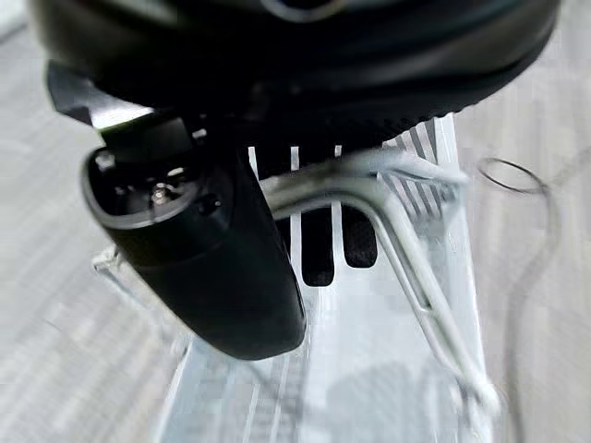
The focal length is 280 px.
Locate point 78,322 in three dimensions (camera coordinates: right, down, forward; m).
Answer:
(-0.537, 0.229, 0.692)

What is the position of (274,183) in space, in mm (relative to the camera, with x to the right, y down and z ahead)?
(-7, -17, 99)

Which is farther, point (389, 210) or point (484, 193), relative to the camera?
point (484, 193)

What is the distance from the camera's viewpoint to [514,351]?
0.543m

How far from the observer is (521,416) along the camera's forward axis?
48.2 cm

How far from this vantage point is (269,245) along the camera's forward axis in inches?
2.66

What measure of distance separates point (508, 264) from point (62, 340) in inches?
42.43

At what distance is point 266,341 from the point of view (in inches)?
3.25

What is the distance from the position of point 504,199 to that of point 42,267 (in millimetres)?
1318

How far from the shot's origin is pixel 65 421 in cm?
57.2

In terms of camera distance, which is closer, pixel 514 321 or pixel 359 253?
pixel 359 253

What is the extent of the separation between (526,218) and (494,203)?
0.262 feet

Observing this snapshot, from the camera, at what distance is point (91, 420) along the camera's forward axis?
565 mm

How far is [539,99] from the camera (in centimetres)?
96.4

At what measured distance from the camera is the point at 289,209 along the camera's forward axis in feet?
0.331

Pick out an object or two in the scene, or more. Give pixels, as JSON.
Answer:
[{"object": "basket handle", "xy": [388, 208]}]

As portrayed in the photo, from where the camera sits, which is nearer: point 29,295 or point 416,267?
point 416,267

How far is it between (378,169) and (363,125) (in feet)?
0.127
